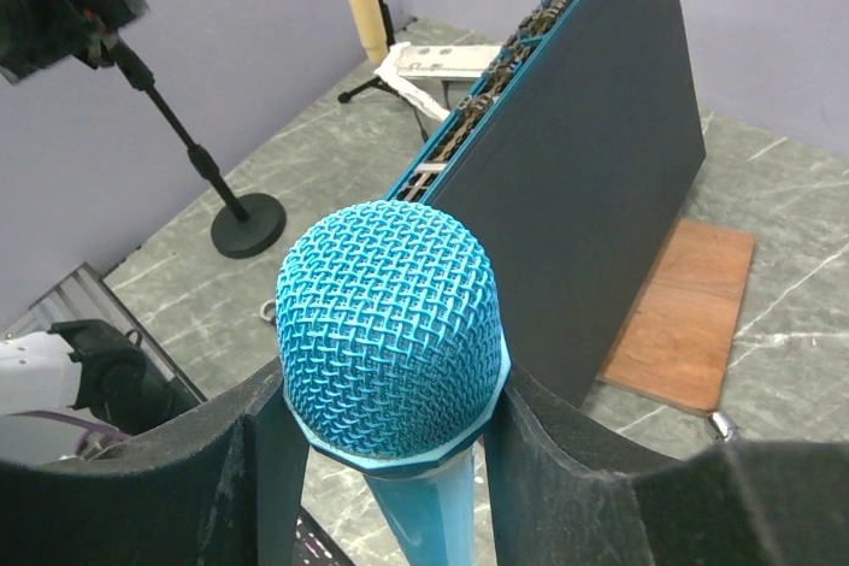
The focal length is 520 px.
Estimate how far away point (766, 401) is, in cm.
49.2
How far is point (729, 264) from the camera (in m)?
0.560
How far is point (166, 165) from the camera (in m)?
0.788
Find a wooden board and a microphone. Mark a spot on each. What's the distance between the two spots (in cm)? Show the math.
Wooden board: pixel (665, 364), depth ≈ 51.8 cm
Microphone: pixel (395, 364), depth ≈ 8.8 cm
Offset across the image ≈ 25.9 cm
Depth offset = 51.8 - 8.8 = 43.0 cm
Straight-line distance = sqrt(offset across the image^2 + depth offset^2) = sqrt(25.9^2 + 43.0^2) = 50.2 cm
